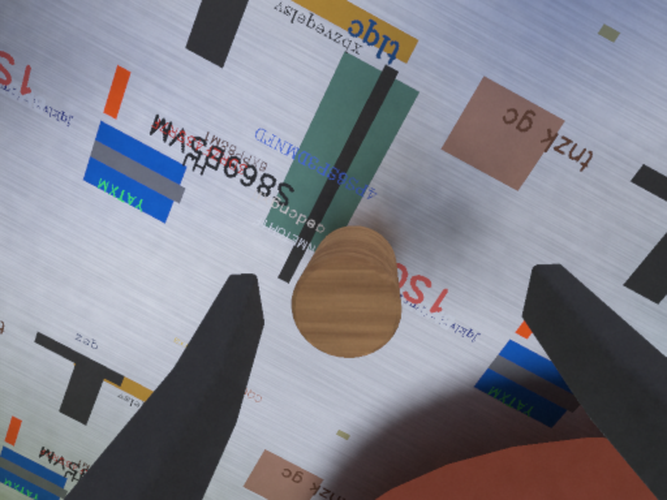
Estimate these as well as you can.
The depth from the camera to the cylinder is 10 centimeters.
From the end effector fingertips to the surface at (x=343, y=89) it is 7 centimeters.
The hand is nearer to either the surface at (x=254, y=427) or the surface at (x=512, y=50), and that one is the surface at (x=512, y=50).
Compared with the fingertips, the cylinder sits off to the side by 1 centimeter left.
